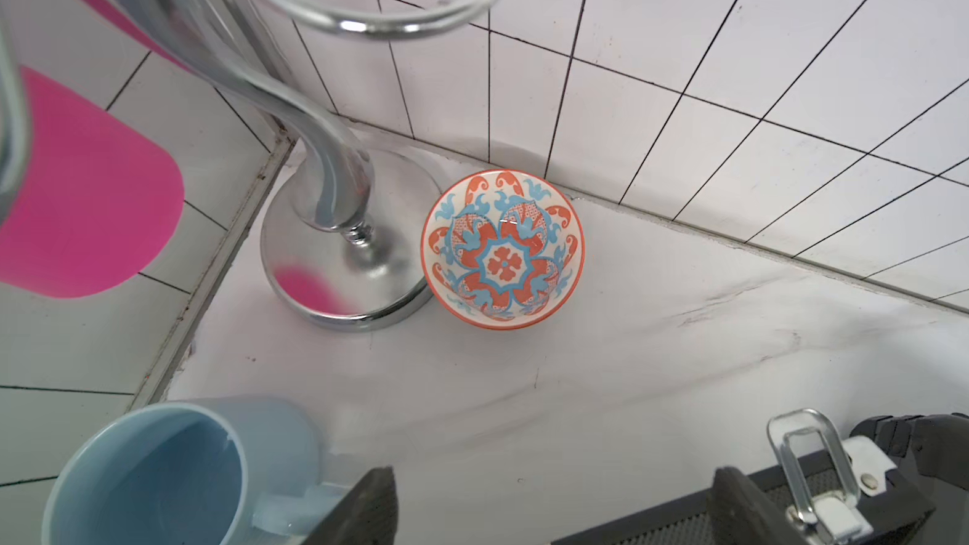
**Is the gripper lined up with the patterned bowl at <501, 257> to within 4 cm?**
No

**How far off is the chrome rack at <341, 213> from whoever took this picture? (in centimetres)**
27.6

**Exercise: find the lateral displacement from the fingertips to the chrome rack at <341, 213>. (in centimetres)**
left: 12.9

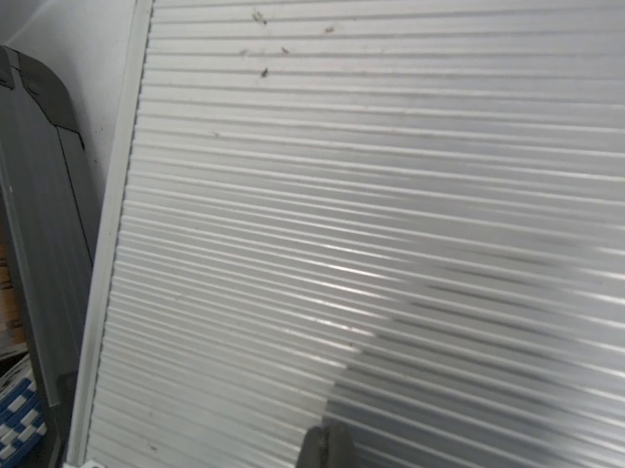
**How far off is the dark grey case at <36, 169> from whoever took this picture? (in centimetres)**
17.7

**Exercise: find the lateral displacement from the fingertips to the dark grey case at <36, 169>. (in centimetres)**
left: 14.5

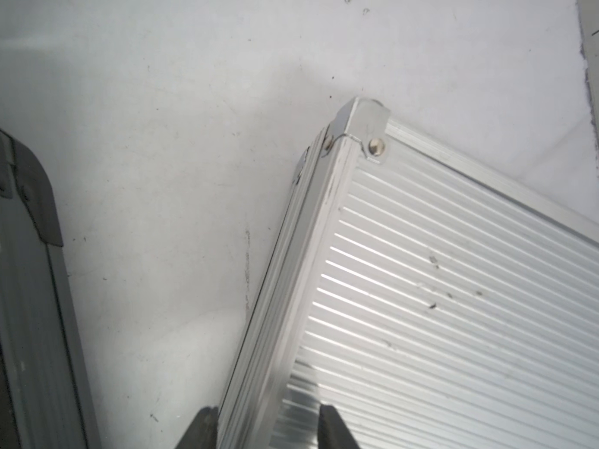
**How far off is the small silver case at <490, 335> from whoever took this picture? (in centimetres)**
12.2

**Exercise: find the lateral displacement from the fingertips to the small silver case at <490, 335>. (in centimetres)**
right: 9.3

